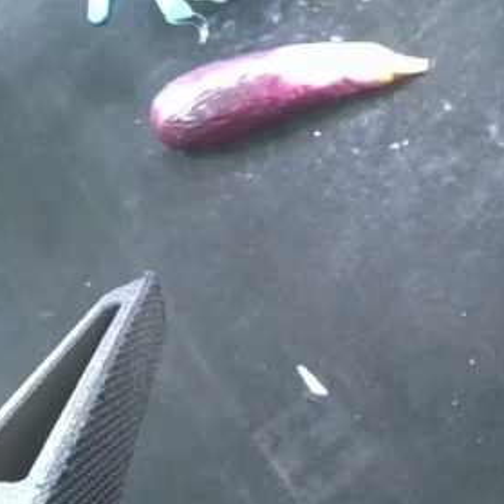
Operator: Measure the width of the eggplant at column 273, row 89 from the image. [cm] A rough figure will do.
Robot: About 4cm
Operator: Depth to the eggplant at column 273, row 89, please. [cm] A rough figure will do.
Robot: About 35cm
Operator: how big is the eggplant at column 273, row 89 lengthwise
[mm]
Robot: About 150mm
